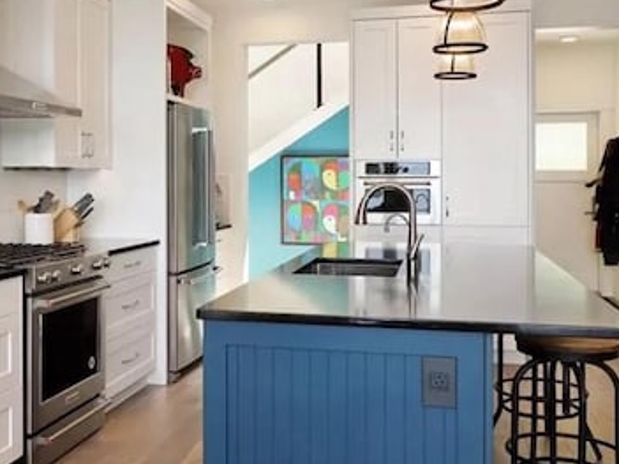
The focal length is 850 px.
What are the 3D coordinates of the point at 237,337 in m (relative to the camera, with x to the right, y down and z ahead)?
(-0.20, 0.29, 2.31)

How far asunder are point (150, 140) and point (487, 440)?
11.3ft

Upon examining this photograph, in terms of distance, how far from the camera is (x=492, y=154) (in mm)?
5888

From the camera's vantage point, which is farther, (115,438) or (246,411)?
(115,438)

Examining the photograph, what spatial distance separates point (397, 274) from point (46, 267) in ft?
4.88

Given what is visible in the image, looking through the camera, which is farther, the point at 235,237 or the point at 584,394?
the point at 235,237

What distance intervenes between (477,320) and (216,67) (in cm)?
507

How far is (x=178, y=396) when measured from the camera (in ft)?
16.2

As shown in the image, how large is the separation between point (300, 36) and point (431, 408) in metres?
4.90

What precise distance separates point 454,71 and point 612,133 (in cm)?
525

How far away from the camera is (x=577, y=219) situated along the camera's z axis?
30.8 ft

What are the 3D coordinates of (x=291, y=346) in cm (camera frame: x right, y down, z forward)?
(-5, 31, 228)

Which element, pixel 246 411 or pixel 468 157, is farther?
pixel 468 157

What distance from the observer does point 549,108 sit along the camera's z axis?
9.24 meters

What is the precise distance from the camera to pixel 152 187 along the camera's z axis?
5131mm

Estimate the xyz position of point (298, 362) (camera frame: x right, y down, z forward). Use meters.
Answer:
(-0.03, 0.35, 2.28)

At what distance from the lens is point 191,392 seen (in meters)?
5.03

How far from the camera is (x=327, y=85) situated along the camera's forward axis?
29.3ft

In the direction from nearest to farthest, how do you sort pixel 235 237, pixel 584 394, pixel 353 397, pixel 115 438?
pixel 353 397 → pixel 584 394 → pixel 115 438 → pixel 235 237

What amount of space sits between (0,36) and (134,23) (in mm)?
946

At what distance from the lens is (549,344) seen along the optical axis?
122 inches

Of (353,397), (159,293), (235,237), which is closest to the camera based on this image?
(353,397)

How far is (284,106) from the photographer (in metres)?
8.92
